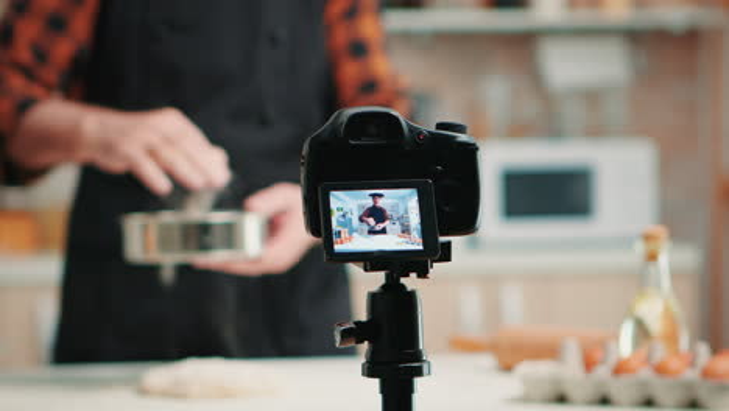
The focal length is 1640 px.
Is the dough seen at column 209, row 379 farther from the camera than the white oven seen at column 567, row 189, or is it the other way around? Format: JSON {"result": "white oven"}
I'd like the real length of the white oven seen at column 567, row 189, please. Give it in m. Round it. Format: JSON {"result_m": 0.4}
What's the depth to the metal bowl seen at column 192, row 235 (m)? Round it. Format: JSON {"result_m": 1.9}
